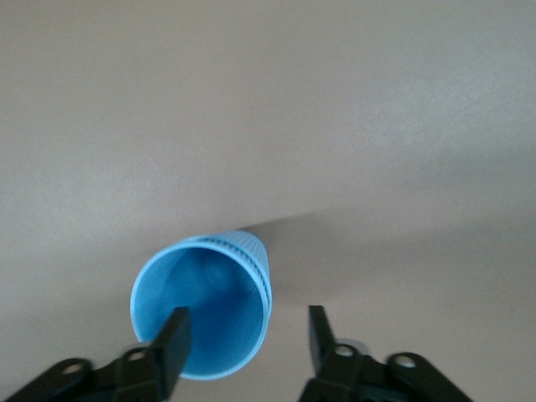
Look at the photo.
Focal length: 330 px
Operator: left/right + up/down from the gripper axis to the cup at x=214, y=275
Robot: left: 3.7 cm, down: 2.0 cm
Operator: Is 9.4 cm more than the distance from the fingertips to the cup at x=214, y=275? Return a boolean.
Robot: false
